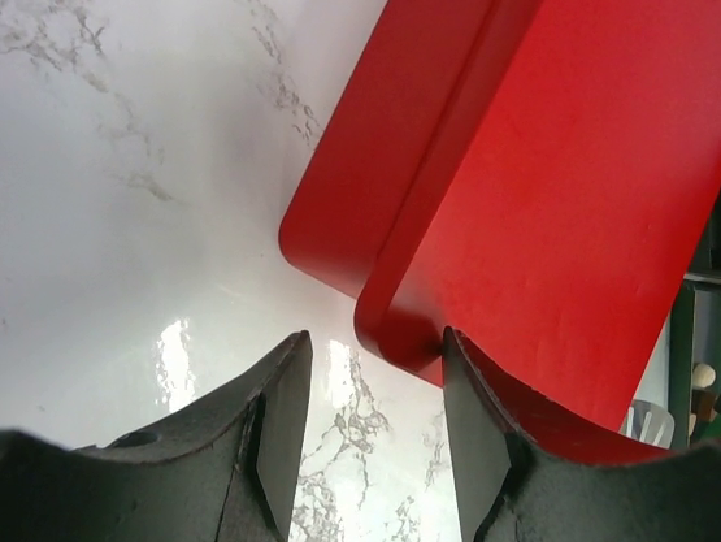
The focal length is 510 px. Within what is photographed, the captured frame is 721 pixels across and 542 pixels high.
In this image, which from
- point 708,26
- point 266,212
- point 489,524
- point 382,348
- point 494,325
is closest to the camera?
point 489,524

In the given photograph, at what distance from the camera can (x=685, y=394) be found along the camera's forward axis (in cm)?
49.7

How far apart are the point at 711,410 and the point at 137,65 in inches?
26.92

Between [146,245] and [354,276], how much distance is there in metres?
0.064

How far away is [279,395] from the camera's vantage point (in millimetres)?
103

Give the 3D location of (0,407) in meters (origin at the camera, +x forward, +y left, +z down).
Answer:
(0.140, 0.098, 0.037)

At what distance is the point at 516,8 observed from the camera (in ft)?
0.470

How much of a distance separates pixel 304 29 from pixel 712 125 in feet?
0.677

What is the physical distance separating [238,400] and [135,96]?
10.1cm

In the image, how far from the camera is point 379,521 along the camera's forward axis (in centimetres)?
25.0

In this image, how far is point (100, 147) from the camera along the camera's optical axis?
145mm

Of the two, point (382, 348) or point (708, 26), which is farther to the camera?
point (708, 26)

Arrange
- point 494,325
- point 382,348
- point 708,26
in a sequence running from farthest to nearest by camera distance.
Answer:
point 708,26 → point 494,325 → point 382,348

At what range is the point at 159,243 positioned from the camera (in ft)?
0.523

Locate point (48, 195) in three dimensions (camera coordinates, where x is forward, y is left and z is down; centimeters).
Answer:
(13.9, 8.4, -2.0)

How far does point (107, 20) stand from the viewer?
140 millimetres

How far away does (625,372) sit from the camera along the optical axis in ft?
0.751

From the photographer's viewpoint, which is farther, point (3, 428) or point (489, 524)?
point (3, 428)

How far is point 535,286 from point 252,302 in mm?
98

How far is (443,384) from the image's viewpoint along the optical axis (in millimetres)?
141

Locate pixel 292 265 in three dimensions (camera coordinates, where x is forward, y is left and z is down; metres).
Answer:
(0.189, 0.025, -0.002)

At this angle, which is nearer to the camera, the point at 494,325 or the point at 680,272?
the point at 494,325

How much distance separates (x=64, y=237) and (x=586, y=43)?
0.550 ft
